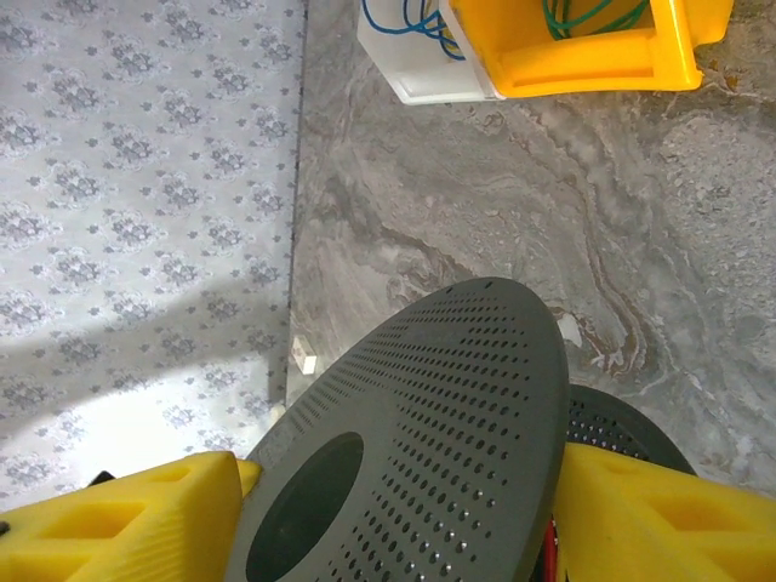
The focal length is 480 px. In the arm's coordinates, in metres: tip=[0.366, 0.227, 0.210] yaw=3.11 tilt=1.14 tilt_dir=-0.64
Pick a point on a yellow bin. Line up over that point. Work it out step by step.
Yellow bin: at (650, 57)
Spot straight below the gripper: right of the image
Offset right in the image ≈ -0.026 m
Offset up in the image ≈ 0.145 m
Image right, in the arm's axes = (cos(yaw), sin(yaw)) = (cos(3.11), sin(3.11)) = (-1.000, 0.032)
Image up, in the arm's axes = (-sin(yaw), cos(yaw)) = (-0.032, -1.000)
Move = offset right × image right + offset up × image up = -0.026 × (-1.000, 0.032) + 0.145 × (-0.032, -1.000) = (0.021, -0.146) m
New position = tip + move = (0.366, 0.227) + (0.021, -0.146) = (0.387, 0.081) m
Length of the move = √(0.021² + (-0.146)²) = 0.148 m
Lined up before the move (within 0.02 m)? 0.148 ≥ 0.02, so no
